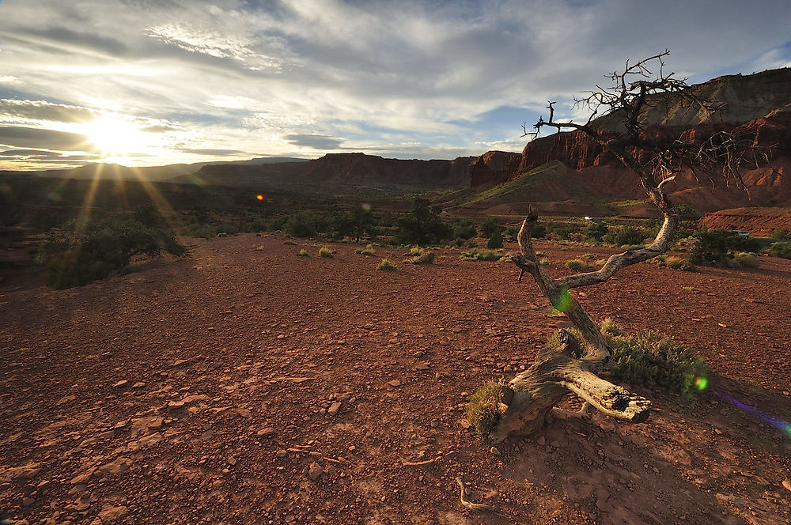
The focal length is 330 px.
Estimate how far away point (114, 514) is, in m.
2.94
